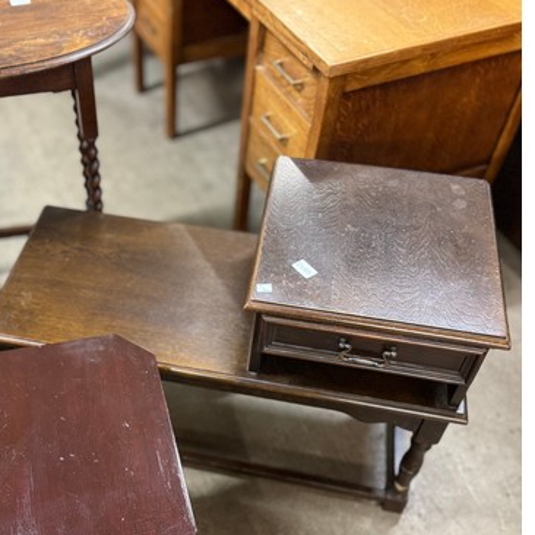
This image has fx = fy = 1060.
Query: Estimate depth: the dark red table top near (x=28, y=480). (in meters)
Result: 1.66 metres.
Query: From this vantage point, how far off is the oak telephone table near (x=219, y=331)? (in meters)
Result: The oak telephone table near (x=219, y=331) sits about 1.92 metres away.
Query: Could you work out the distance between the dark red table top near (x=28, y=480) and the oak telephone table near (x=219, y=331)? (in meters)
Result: Around 0.47 metres, point to point.
